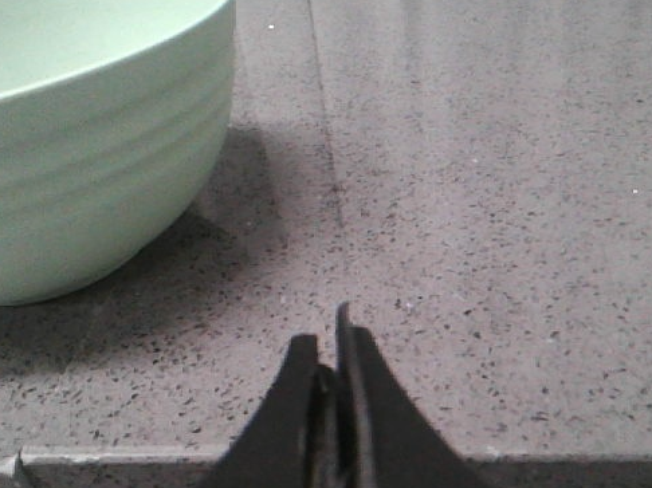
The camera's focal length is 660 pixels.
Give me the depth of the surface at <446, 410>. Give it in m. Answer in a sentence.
Its depth is about 0.194 m.

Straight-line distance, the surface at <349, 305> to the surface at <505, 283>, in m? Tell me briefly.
0.055 m

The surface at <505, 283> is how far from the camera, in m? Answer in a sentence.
I'd estimate 0.236 m.

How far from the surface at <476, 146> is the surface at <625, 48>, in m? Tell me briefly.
0.157 m

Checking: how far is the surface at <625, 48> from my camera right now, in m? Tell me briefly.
Depth: 0.407 m.

